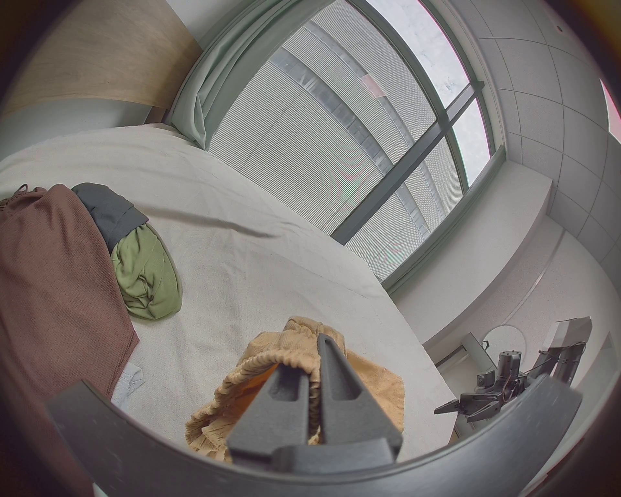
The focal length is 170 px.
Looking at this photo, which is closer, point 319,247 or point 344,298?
point 344,298

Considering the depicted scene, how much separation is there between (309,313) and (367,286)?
718 millimetres

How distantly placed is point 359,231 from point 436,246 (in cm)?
109.6

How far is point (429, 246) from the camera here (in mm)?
1730

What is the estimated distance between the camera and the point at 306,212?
133.9 centimetres

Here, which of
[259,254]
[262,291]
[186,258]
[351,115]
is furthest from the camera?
[351,115]

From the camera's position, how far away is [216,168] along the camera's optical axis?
0.73 meters

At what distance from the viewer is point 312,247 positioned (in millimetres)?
842

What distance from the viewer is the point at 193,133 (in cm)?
67.6

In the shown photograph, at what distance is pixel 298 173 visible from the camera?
1.14 m

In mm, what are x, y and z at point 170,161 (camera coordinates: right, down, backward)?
(-488, -306, -441)

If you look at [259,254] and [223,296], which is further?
[259,254]

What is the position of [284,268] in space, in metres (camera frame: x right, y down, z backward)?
(-0.073, 0.057, -0.497)

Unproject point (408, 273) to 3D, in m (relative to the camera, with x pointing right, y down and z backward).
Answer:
(1.216, 0.295, -1.852)

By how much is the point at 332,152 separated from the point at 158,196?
1133 mm

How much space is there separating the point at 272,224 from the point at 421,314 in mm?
1919

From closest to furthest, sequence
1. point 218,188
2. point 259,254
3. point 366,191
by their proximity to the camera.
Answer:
point 259,254 → point 218,188 → point 366,191

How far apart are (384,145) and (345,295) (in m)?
1.27

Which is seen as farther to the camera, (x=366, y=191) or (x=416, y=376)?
(x=366, y=191)

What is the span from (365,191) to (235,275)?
1373 millimetres

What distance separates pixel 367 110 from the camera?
3.233 feet

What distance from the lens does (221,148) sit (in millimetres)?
878

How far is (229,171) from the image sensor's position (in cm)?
83.1
